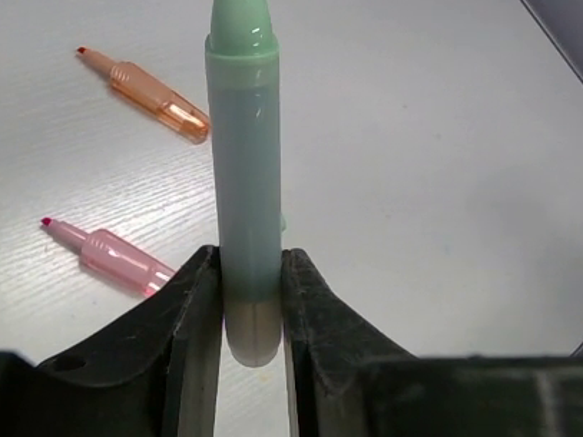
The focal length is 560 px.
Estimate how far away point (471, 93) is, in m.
0.618
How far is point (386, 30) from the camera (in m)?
0.601
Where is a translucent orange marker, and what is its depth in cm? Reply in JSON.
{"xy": [129, 78], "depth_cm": 42.9}
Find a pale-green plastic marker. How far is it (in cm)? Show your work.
Position in the image: (244, 53)
Endpoints: (212, 130), (278, 129)
Size in the image = √((278 − 212)² + (130 − 129)²) = 66 px
Real size ≈ 1.3 cm
Distance = focal length × real size ÷ size in the image = 560 × 1.3 ÷ 66 = 11.0 cm
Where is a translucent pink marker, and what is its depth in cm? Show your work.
Position in the image: (106, 254)
Endpoints: (95, 271), (114, 234)
Size in the image = √((114 − 95)² + (271 − 234)²) = 42 px
Real size ≈ 2.7 cm
Distance = focal length × real size ÷ size in the image = 560 × 2.7 ÷ 42 = 36.0 cm
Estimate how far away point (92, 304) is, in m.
0.361
